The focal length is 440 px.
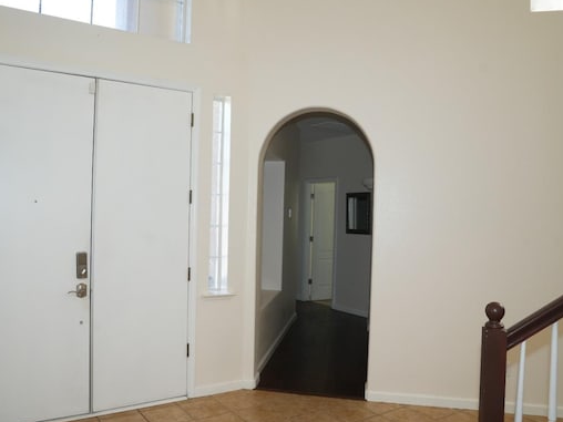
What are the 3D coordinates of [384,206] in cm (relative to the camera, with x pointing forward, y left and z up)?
(386, -87, 4)

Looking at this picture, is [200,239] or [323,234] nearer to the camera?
[200,239]

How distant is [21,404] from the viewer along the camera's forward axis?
119 inches

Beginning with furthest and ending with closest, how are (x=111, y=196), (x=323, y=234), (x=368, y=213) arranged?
(x=323, y=234) → (x=368, y=213) → (x=111, y=196)

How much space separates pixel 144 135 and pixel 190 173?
476 millimetres

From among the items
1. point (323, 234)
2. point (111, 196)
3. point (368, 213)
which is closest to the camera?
point (111, 196)

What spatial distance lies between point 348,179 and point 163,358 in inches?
186

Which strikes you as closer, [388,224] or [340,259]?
[388,224]

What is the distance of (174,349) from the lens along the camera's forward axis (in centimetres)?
361

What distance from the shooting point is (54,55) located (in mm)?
3111

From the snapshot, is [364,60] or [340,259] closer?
[364,60]

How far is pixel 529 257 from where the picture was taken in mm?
3709

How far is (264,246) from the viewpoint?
19.5ft

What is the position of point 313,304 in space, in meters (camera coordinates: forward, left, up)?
(8.12, -0.57, -1.69)

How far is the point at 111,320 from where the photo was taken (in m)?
3.34

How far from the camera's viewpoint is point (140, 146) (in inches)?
136

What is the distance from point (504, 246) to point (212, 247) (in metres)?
2.43

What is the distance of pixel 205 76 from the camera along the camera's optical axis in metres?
3.73

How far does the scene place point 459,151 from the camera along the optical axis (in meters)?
3.78

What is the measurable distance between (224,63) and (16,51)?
1.60m

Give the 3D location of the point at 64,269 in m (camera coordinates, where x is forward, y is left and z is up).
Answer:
(3.16, 1.58, -0.43)

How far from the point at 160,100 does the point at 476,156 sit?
8.64ft

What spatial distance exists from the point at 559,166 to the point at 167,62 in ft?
10.7
